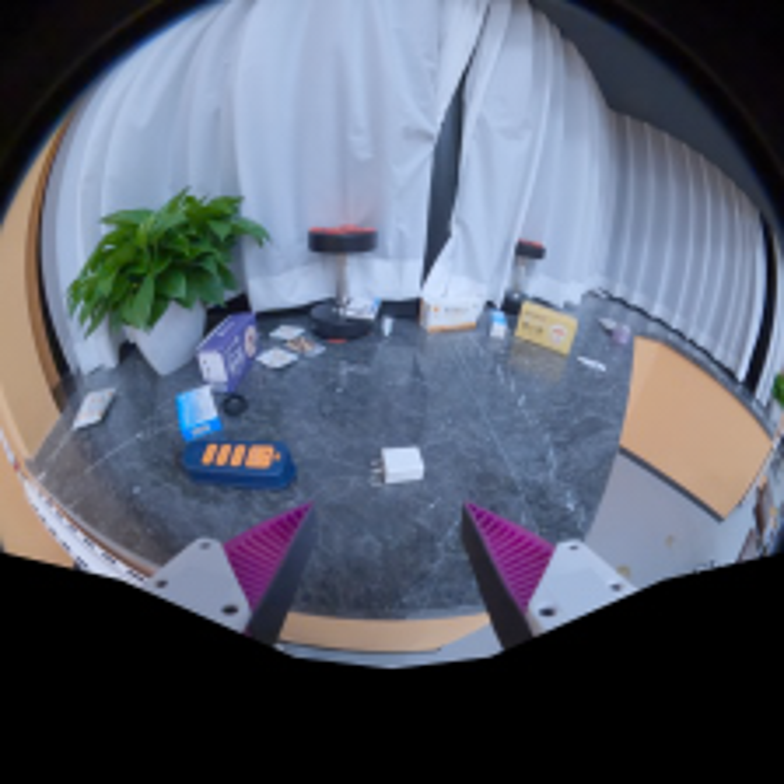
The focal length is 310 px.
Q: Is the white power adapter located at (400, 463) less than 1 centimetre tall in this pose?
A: no
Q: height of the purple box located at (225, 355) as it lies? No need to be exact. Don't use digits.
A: ten centimetres
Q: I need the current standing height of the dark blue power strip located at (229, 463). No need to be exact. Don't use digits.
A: four centimetres
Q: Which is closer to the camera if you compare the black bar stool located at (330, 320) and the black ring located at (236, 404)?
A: the black ring
